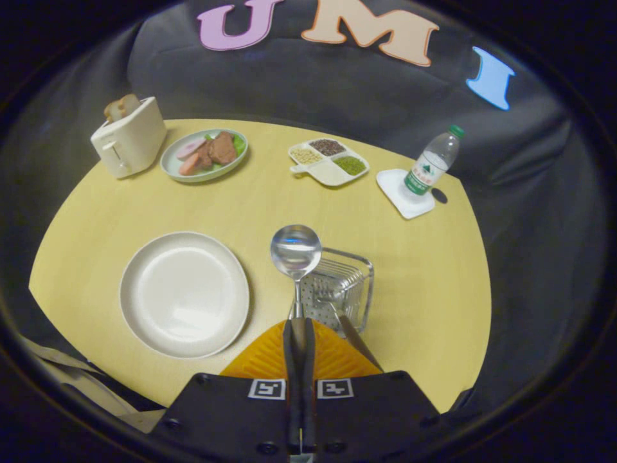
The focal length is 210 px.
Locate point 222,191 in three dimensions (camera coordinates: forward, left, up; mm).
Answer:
(389, 170, 92)

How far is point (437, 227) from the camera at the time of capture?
410 mm

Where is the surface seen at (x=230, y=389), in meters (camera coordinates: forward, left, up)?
(0.052, 0.028, -0.067)

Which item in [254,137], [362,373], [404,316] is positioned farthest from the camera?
[254,137]

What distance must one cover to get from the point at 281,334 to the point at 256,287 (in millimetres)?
194

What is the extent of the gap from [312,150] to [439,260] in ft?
1.335

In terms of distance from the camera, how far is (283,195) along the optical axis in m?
0.402

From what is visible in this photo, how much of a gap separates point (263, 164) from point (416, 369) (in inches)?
21.95

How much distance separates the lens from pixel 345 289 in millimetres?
296

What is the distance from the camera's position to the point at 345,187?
1.436 feet

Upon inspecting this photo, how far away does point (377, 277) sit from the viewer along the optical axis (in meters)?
0.331

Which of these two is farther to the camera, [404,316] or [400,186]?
[400,186]

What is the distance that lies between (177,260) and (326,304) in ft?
0.810

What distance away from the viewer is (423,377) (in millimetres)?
231

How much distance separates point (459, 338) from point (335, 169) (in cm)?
48.6

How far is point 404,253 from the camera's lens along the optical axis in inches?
14.34

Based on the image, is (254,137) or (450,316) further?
(254,137)

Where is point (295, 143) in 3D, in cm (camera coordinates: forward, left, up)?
(51.5, 3.3, 27.0)

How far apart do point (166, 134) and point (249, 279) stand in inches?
24.13

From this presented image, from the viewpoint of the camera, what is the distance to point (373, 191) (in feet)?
1.453

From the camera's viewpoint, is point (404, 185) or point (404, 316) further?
point (404, 185)

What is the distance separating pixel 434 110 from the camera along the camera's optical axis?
42.3 cm

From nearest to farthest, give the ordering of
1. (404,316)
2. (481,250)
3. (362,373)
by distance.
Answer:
(362,373) < (404,316) < (481,250)
